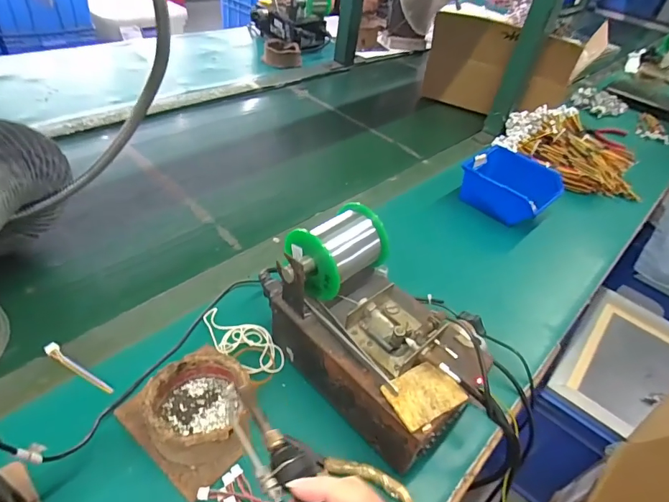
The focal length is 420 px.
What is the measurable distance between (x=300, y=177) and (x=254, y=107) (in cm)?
24.6

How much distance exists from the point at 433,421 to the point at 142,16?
2612 millimetres

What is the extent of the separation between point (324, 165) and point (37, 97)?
54.7 centimetres

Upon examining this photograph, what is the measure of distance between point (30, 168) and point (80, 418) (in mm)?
237

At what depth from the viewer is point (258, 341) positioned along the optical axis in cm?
43.5

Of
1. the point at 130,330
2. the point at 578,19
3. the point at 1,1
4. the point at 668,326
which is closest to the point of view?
the point at 130,330

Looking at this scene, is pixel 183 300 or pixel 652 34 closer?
pixel 183 300

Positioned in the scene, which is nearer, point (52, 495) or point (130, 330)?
point (52, 495)

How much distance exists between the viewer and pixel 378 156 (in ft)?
2.58

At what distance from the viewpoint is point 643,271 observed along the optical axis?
3.898 feet

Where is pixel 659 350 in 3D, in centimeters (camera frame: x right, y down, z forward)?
(81.2, 24.9, 104.3)

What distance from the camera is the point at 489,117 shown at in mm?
883

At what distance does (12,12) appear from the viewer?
192.6 cm

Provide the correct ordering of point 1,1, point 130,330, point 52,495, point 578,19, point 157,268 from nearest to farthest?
point 52,495 → point 130,330 → point 157,268 → point 1,1 → point 578,19

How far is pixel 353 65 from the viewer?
1.11 m

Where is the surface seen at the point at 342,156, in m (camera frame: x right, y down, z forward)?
(0.015, -0.175, 0.775)

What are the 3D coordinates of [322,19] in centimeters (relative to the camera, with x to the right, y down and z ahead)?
(-3.3, -62.1, 112.1)

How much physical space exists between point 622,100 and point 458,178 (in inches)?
30.73

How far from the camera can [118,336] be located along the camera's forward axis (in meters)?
0.42

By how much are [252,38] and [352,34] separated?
33.3 cm

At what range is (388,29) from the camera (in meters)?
1.27

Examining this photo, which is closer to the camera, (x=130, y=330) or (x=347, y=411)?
(x=347, y=411)

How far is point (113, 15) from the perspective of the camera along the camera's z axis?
2.15 metres
